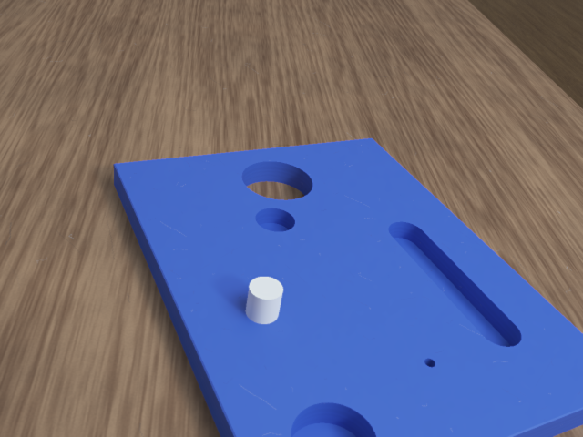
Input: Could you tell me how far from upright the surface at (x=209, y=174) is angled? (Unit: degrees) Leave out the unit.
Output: 90
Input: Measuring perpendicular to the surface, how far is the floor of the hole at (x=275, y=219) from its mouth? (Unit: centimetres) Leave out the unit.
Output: 0.9
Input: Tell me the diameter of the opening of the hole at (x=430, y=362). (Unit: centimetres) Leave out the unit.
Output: 0.4
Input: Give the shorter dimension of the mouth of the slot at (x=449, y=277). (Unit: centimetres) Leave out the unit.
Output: 1.9
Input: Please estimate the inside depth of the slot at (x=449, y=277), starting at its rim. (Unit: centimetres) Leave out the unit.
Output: 1.0
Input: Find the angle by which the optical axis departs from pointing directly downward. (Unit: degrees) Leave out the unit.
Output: 55
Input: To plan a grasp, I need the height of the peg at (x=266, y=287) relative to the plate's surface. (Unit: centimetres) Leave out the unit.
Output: 1.3
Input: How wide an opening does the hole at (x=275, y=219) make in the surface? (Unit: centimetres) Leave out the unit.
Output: 1.9
